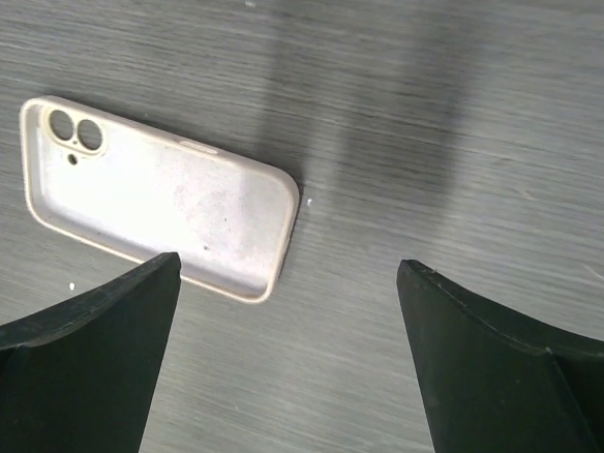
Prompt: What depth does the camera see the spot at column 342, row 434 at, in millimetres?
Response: 256 millimetres

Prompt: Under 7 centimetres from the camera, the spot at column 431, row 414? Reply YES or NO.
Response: NO

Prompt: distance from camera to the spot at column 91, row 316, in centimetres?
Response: 8.8 centimetres

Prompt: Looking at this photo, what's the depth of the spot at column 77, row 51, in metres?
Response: 0.194 metres

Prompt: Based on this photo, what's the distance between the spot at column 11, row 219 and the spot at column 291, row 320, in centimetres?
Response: 18.6 centimetres

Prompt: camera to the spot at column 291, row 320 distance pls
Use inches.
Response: 9.0 inches

